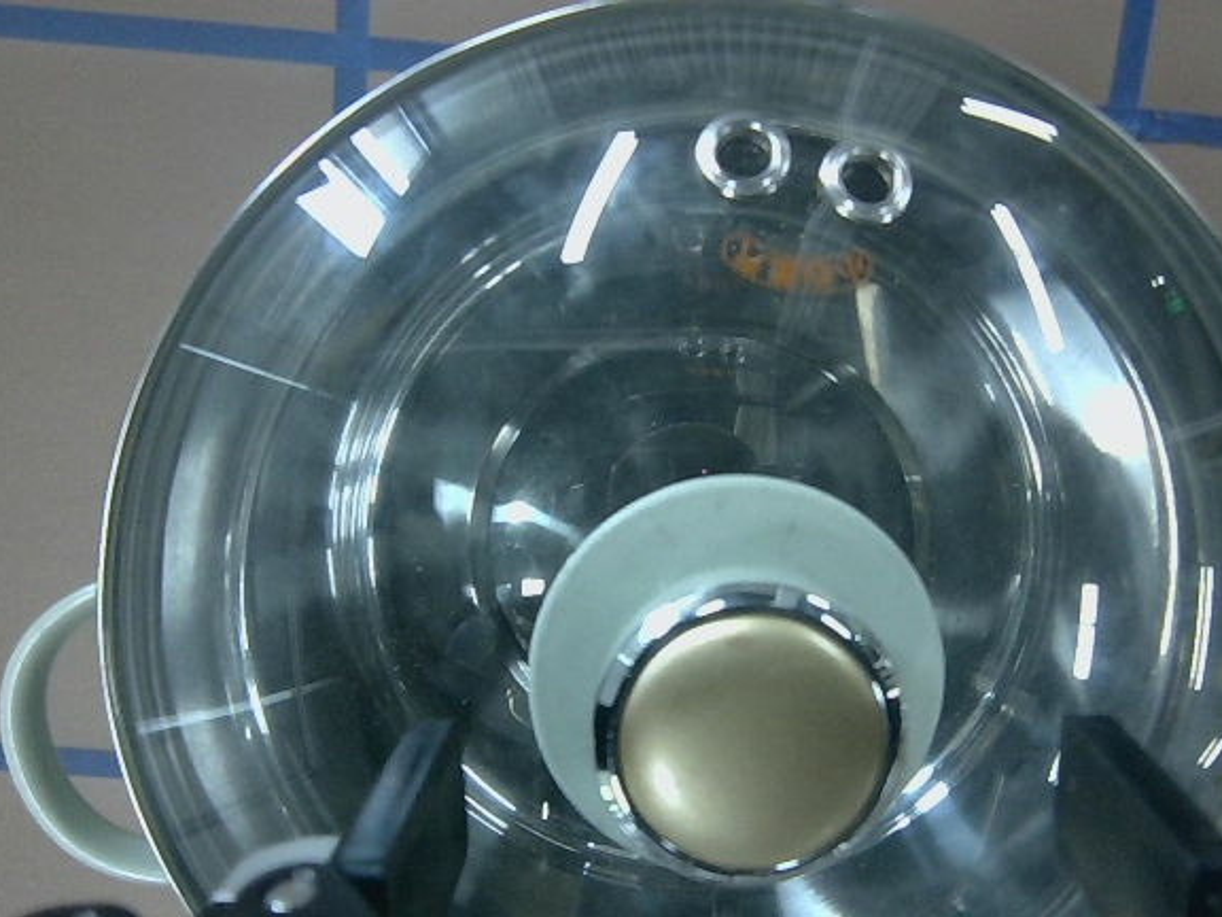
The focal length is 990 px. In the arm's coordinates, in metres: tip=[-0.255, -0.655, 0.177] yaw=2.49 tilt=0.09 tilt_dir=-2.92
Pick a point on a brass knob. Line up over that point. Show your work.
Brass knob: pixel (749, 744)
Where the gripper would land: (757, 747)
Gap right in the picture ≈ -0.003 m
Gap up in the picture ≈ 0.009 m
Picture right, in the arm's axes = (cos(yaw), sin(yaw)) = (cos(2.49), sin(2.49)) = (-0.795, 0.606)
Picture up, in the arm's axes = (-sin(yaw), cos(yaw)) = (-0.606, -0.795)
Move = gap right × picture right + gap up × picture up = -0.003 × (-0.795, 0.606) + 0.009 × (-0.606, -0.795) = (-0.003, -0.009) m
Goal = tip + move = (-0.255, -0.655) + (-0.003, -0.009) = (-0.258, -0.664) m
Distance to move = √((-0.003)² + (-0.009)²) = 0.009 m
Lined up before moving (within 0.02 m)? 0.009 < 0.02, so yes
